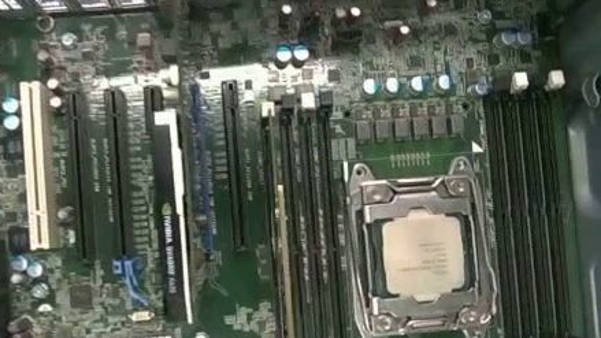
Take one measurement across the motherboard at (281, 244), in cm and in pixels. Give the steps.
Physical span ~ 30.5 cm
Edge pixels: (11, 271), (572, 217)
Span in pixels = sqrt((572 - 11)**2 + (271 - 217)**2) = 564 px
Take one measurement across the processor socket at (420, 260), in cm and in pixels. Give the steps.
Physical span ~ 8.2 cm
Edge pixels: (412, 179), (427, 331)
Span in pixels = sqrt((427 - 412)**2 + (331 - 179)**2) = 153 px
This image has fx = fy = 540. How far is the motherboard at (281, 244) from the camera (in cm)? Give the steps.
Distance from the camera = focal length * physical span / span in pixels = 540 * 30.5 / 564 = 29.2 cm
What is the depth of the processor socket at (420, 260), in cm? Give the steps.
Distance from the camera = focal length * physical span / span in pixels = 540 * 8.2 / 153 = 28.9 cm
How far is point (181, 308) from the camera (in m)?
0.221
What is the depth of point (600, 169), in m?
0.285
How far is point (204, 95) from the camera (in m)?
0.293
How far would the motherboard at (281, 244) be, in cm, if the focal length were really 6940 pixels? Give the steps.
Distance from the camera = focal length * physical span / span in pixels = 6940 * 30.5 / 564 = 375.3 cm
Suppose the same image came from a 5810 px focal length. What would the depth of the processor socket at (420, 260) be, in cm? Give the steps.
Distance from the camera = focal length * physical span / span in pixels = 5810 * 8.2 / 153 = 311.4 cm
